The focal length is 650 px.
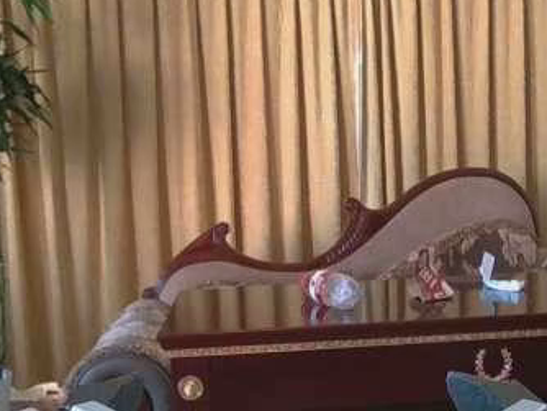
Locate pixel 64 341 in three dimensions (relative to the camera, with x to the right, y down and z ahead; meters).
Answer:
(-1.046, 0.682, 3.187)

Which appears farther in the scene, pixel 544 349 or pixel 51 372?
pixel 51 372

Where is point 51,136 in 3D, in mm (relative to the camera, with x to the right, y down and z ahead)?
(-1089, -336, 3167)

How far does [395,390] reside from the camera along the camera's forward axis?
1135mm

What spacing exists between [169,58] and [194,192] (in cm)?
67.1

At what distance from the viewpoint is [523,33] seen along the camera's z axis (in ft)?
11.076

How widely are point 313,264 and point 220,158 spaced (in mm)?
868

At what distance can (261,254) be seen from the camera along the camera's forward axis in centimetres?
324.5

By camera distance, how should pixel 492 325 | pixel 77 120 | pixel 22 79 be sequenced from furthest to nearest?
pixel 77 120
pixel 22 79
pixel 492 325

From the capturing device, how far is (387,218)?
109.71 inches

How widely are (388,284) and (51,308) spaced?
7.270ft

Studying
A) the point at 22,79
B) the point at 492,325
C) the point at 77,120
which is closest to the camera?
the point at 492,325

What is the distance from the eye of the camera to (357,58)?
3281 millimetres

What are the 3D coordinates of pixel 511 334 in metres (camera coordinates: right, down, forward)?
(0.425, 0.231, 1.144)

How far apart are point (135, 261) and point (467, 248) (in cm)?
162.8

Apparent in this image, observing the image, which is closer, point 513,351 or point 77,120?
point 513,351

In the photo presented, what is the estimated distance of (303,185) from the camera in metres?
3.298

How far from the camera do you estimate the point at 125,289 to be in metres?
3.244

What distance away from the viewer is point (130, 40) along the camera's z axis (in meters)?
3.189

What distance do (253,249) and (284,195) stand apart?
0.314 metres

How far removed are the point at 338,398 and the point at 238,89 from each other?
232.3 centimetres

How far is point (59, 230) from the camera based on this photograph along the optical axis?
10.383 ft

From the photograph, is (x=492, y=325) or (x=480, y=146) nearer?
(x=492, y=325)
